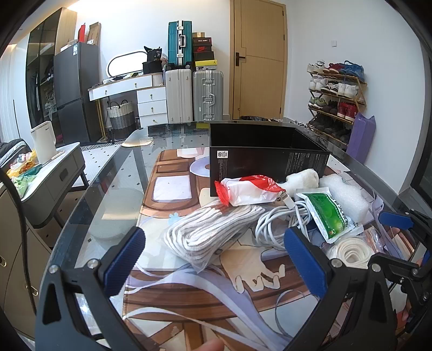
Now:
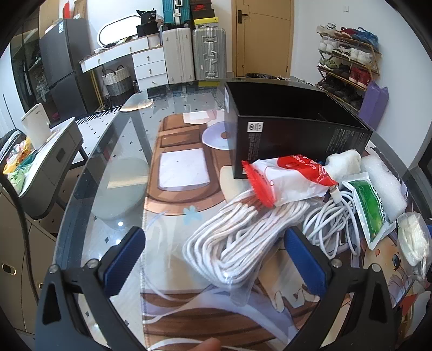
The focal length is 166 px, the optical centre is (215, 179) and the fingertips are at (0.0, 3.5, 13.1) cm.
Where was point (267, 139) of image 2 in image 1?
[232, 163]
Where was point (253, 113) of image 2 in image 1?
[222, 145]
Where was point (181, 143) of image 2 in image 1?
[172, 171]
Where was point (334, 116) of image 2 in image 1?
[301, 146]
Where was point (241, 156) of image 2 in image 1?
[214, 177]
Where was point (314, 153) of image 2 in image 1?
[275, 174]
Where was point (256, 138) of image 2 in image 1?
[224, 162]
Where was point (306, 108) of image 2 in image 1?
[276, 142]
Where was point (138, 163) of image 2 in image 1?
[135, 193]
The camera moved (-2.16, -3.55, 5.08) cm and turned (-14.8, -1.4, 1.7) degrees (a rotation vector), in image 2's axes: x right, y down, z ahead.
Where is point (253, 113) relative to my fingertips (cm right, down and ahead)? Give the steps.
Same point in image 1: (222, 145)
Lens distortion: too large to triangulate
Depth by eye ≈ 21.9 cm
Right of the camera ≈ 5.4 cm
Down from the camera ≈ -9.4 cm
From the fingertips = (right, down, depth) - fingertips = (5.4, -9.4, 21.9) - (0.0, 3.5, 13.1) = (5.4, -12.9, 8.8) cm
Is that point where the fingertips would close? no
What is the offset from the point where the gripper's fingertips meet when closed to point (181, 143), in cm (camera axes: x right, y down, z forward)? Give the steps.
Same point in image 1: (172, 171)
Lens distortion: small
Corrected for the turn = (172, 171) rotated by (14.8, 1.4, -1.7) degrees = (174, 128)
Shift in y = 128 - 143 = -15 px
Pixels from centre = 128 - 179 = -51 px
Depth = (focal length × move down - pixels from centre × move ahead) / shift = (166 × (-3.55) - (-51) × 5.08) / (-15) = (-589.3 - (-259.08)) / (-15) = -330.22 / (-15) = 22.0 cm
Right of the camera ≈ -4.7 cm
Down from the camera ≈ -5.0 cm
From the fingertips = (right, down, depth) - fingertips = (-4.7, -5.0, 22.0) - (0.0, 3.5, 13.1) = (-4.7, -8.5, 8.9) cm
Is that point where the fingertips would close? no
